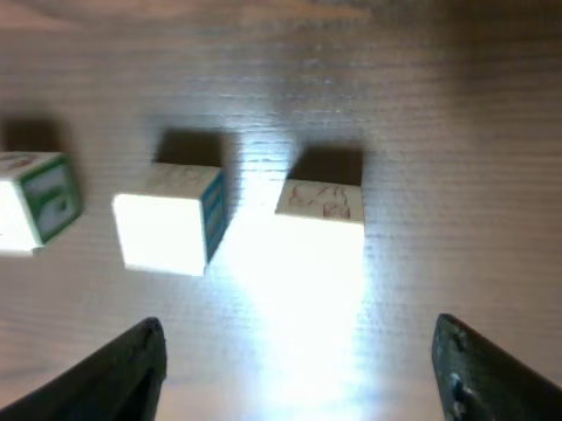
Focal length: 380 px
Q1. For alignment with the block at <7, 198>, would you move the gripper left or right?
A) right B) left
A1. B

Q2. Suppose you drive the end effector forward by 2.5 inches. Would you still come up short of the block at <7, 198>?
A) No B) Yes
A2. A

